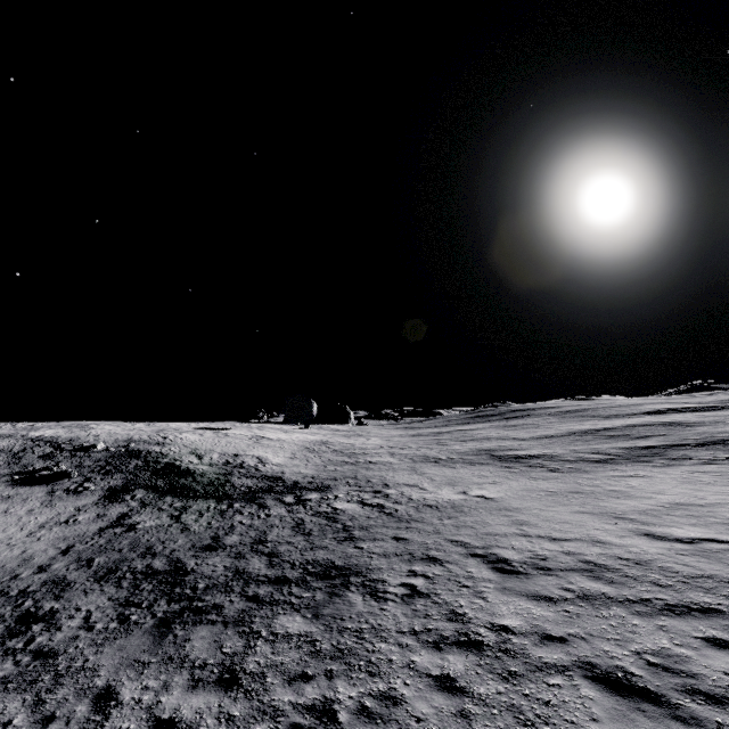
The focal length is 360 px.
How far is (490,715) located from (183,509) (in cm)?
1999

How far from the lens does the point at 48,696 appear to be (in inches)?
253

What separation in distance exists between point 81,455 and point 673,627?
41522 millimetres

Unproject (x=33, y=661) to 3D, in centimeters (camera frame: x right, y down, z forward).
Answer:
(-706, 633, 778)

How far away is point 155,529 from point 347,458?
725 inches

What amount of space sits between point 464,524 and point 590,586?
566 centimetres

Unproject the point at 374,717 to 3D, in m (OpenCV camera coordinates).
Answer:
(0.13, 4.74, 4.90)

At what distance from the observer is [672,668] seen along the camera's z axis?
5.04 meters

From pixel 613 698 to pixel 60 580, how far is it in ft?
53.1

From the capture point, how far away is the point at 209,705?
5582 mm

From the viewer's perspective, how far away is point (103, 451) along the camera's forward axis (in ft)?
114

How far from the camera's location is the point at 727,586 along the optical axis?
695 centimetres

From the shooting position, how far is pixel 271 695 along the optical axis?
5609mm

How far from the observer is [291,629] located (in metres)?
7.49

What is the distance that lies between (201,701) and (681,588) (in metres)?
8.86

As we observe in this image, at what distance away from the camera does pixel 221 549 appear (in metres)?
13.7

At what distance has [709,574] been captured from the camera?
7461mm

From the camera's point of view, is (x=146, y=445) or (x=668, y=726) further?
(x=146, y=445)

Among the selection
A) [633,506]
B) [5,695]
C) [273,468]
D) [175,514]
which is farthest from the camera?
[273,468]

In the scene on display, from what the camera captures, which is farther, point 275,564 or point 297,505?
point 297,505

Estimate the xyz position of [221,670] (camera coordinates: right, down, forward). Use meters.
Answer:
(-2.52, 5.40, 6.43)

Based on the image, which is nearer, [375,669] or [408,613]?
[375,669]

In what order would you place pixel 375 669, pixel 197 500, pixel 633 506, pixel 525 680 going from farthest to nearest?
pixel 197 500, pixel 633 506, pixel 375 669, pixel 525 680
